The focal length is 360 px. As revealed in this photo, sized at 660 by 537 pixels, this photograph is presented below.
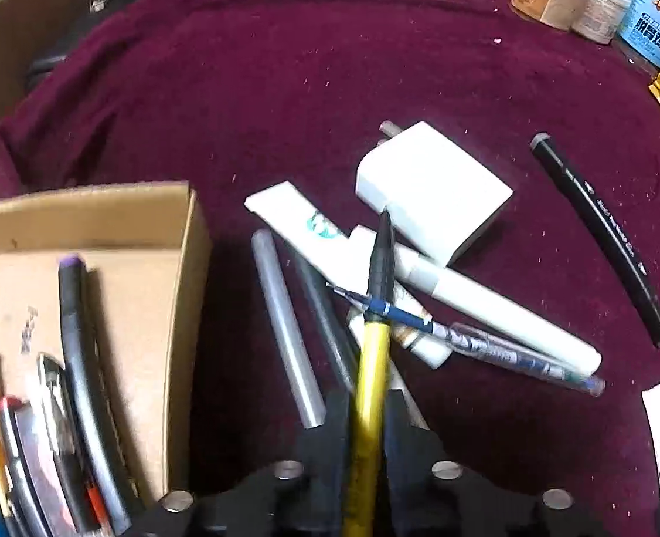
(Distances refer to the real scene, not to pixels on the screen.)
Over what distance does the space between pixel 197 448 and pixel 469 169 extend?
161mm

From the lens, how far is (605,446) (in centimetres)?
11.6

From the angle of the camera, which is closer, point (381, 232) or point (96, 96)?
point (381, 232)

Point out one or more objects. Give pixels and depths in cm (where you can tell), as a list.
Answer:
- shallow brown cardboard box (176, 277)
- fat white marker (486, 306): 13.6 cm
- white square charger block (431, 189): 14.2 cm

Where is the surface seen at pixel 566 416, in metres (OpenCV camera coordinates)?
(0.104, 0.064, 0.124)

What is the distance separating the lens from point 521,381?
133 millimetres

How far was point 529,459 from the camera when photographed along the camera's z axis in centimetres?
11.7

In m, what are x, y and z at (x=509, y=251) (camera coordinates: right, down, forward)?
(0.087, -0.010, 0.161)

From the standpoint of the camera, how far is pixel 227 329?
140 millimetres

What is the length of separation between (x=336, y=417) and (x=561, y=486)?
0.110m

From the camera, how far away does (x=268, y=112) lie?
0.662ft

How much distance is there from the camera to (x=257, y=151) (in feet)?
0.613

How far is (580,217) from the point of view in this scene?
171 mm

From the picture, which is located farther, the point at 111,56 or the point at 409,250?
the point at 111,56

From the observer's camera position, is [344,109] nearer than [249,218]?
No

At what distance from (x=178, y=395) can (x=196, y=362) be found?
30mm

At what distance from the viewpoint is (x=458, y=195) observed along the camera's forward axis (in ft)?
0.463

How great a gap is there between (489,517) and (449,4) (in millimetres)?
415
